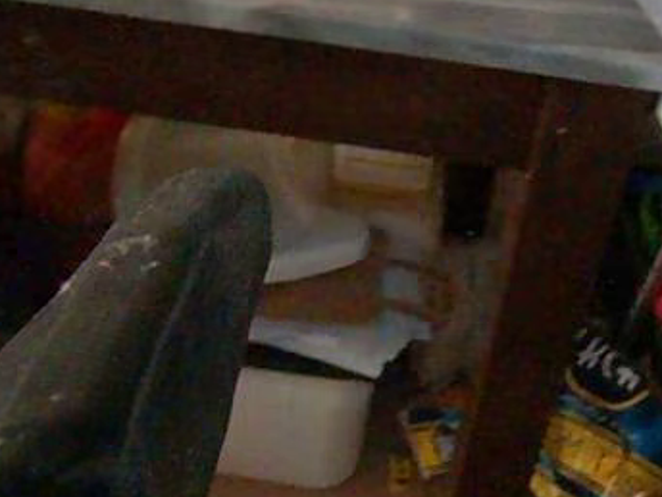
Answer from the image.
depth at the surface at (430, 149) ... 47.7 cm
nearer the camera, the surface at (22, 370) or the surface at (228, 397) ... the surface at (22, 370)
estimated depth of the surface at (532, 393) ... 56.8 cm
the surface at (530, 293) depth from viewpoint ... 51.2 cm
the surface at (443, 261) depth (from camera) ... 99.6 cm
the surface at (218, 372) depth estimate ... 8.3 cm
